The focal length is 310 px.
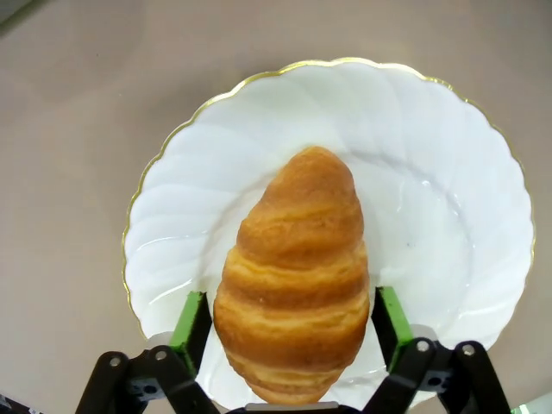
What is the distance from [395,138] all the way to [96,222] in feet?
0.513

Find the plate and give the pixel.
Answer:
(430, 172)

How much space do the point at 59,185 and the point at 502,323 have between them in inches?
10.75

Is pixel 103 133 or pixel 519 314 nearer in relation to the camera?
pixel 103 133

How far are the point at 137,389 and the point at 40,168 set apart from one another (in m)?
0.136

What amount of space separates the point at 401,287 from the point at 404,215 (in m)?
0.041

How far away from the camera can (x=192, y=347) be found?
0.111 metres

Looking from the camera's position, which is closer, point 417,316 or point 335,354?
point 335,354

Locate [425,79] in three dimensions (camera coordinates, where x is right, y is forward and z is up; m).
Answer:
(0.060, 0.107, 0.053)

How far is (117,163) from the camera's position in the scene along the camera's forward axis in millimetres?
140

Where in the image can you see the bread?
(292, 277)

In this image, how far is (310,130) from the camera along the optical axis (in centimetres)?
12.1

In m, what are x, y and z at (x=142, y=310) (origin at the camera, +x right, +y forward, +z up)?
(-0.074, 0.156, -0.054)

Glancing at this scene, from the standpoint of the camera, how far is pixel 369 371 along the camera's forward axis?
171mm

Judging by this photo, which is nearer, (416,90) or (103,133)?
(416,90)

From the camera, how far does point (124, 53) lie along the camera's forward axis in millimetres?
121

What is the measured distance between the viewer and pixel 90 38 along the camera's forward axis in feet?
0.387

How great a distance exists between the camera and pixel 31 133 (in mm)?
136

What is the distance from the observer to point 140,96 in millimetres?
129
